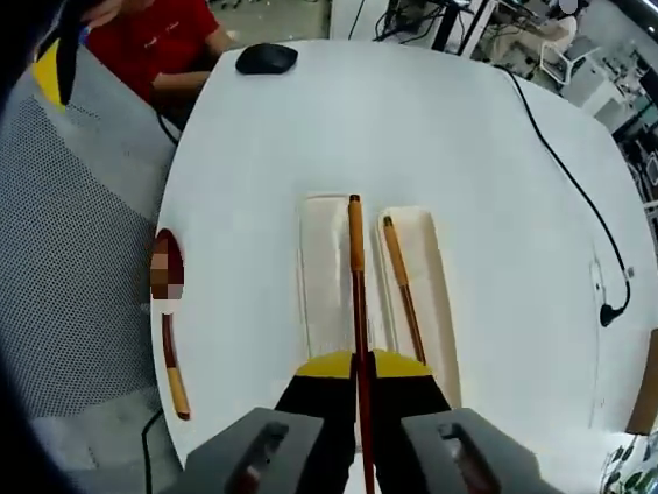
Prompt: What's farther from the viewpoint: the pale cutlery case seen at column 322, row 275 or the black mouse seen at column 266, row 60?
A. the pale cutlery case B. the black mouse
Response: B

Prompt: What's farther from the viewpoint: the wooden spoon seen at column 170, row 360 or the surface at column 263, row 112?
A. the wooden spoon seen at column 170, row 360 B. the surface at column 263, row 112
Response: B

Prompt: What's farther from the viewpoint: the surface at column 322, row 298 or the surface at column 410, row 90?
A. the surface at column 410, row 90 B. the surface at column 322, row 298
Response: A

Prompt: What's the distance to the surface at column 353, row 334 from the camera position?
A. 197 millimetres B. 640 millimetres C. 355 millimetres D. 1153 millimetres
Response: A

Prompt: does the surface at column 248, row 297 exceed 330 millimetres in distance from the camera
A. Yes B. No
Response: B

Prompt: Tell me how far it is between the surface at column 263, row 112 and the surface at column 353, row 334.
A. 189 millimetres B. 131 millimetres C. 273 millimetres
Response: C

Prompt: Please compute the straight-line distance between the black mouse seen at column 266, row 60 and the wooden spoon seen at column 170, row 360.
A. 892 millimetres B. 394 millimetres C. 593 millimetres D. 1343 millimetres
Response: B

Prompt: how far away is the surface at column 375, row 344 from the camera in this shot
A. 194 millimetres B. 90 millimetres
Response: A

